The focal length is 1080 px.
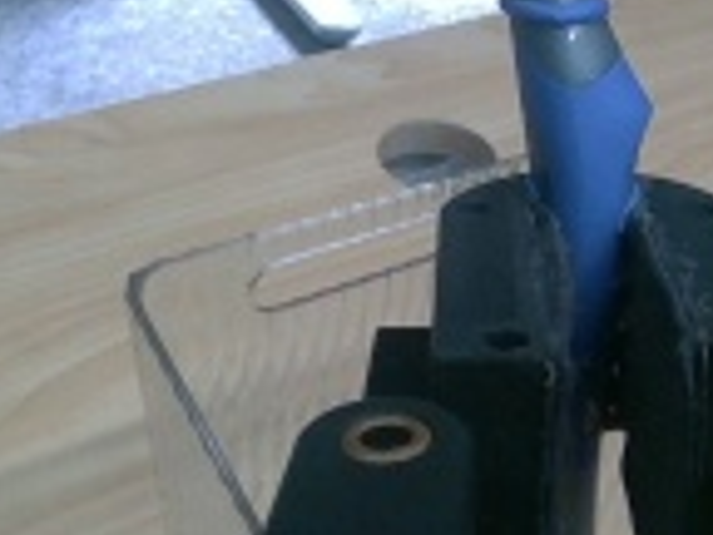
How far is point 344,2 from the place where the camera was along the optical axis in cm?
162.0

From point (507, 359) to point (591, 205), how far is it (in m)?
0.024

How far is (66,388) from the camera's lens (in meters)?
0.338

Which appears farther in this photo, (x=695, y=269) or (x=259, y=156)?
(x=259, y=156)

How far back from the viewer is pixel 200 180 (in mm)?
415

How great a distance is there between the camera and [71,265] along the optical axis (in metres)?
0.377

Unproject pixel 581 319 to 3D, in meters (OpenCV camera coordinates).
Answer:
(0.021, 0.005, 0.100)

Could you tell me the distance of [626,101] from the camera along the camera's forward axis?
94 millimetres

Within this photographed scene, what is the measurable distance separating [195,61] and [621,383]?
146.2 centimetres

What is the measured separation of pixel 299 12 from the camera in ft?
5.262

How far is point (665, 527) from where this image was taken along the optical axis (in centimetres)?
8.3

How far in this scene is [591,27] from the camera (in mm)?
91

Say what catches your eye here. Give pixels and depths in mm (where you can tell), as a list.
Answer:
- clear plastic container (250, 334)
- toothbrush (571, 111): 93 mm

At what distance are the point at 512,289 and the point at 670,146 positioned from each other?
1.306 ft

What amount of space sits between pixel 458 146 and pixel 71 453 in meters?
0.205

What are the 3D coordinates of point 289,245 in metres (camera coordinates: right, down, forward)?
(-0.013, -0.005, 0.231)

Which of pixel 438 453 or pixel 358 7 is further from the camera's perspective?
pixel 358 7

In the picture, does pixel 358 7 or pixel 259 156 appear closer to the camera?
pixel 259 156
